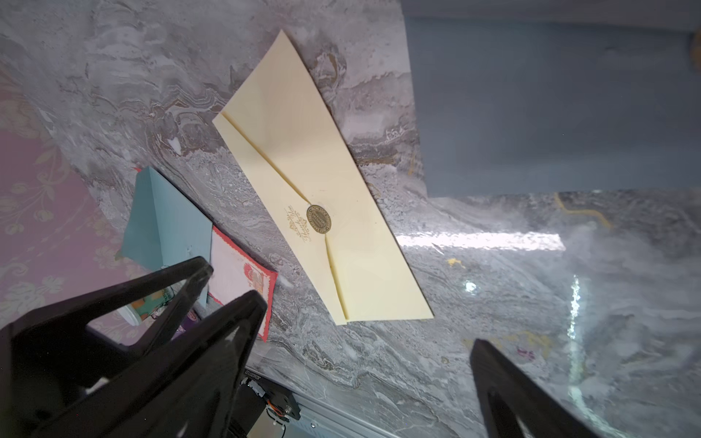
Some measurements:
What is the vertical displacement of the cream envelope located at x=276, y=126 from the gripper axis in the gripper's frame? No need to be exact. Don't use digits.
up six centimetres
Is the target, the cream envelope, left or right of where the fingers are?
left
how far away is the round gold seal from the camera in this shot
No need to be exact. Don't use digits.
twenty-one centimetres
